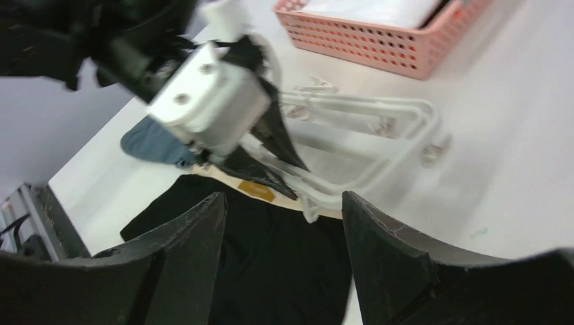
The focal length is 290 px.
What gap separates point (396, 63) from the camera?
40.9 cm

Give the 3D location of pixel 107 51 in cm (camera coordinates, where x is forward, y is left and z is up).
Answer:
(20.3, 12.4, 7.9)

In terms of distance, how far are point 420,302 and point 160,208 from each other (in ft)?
1.480

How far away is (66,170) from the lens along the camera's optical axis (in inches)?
24.82

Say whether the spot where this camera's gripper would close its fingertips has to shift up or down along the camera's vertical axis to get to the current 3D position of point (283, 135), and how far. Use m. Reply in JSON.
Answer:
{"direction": "up", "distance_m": 0.040}

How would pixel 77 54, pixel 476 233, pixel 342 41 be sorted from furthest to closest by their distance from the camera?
pixel 342 41 > pixel 476 233 > pixel 77 54

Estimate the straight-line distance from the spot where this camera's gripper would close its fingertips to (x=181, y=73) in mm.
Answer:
83

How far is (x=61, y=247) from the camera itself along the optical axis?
1.634 feet

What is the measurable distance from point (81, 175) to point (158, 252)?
0.651 m

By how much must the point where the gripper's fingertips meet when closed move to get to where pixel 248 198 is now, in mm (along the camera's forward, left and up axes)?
(247, 49, -30)

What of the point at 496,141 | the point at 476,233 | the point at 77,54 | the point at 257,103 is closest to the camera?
the point at 257,103

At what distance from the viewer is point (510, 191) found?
0.289 m

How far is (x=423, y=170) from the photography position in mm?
335

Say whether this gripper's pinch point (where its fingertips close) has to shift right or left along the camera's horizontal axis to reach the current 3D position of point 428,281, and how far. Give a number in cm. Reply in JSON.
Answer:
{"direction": "right", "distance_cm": 3.1}

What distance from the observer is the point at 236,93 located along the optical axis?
0.143 metres

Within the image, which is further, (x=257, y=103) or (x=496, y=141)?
(x=496, y=141)

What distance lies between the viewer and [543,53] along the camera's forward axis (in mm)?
360

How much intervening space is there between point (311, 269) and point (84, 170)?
54.2cm

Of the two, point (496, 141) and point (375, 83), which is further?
point (375, 83)

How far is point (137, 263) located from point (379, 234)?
0.067 metres

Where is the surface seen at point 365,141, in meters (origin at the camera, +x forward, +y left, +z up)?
(0.251, -0.068, 0.019)

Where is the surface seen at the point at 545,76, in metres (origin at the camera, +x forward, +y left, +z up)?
(0.342, -0.307, 0.102)

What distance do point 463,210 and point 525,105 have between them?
152 mm

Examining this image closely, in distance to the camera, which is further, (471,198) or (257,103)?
(471,198)

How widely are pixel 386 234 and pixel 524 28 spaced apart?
465 millimetres

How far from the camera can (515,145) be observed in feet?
1.023

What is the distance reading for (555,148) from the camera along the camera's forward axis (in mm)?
296
